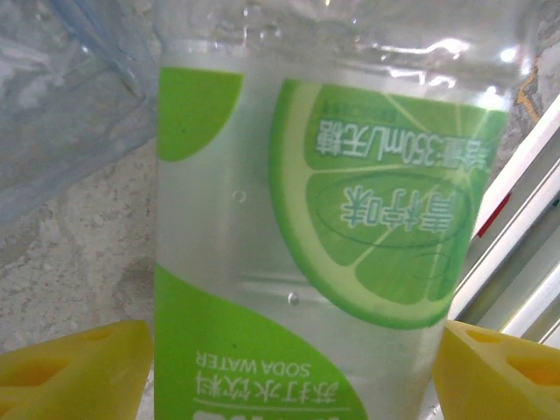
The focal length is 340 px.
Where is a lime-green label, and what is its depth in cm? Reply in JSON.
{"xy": [380, 174], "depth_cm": 4.6}
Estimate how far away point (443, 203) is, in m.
0.05
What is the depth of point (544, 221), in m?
0.13
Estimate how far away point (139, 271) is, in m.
0.11
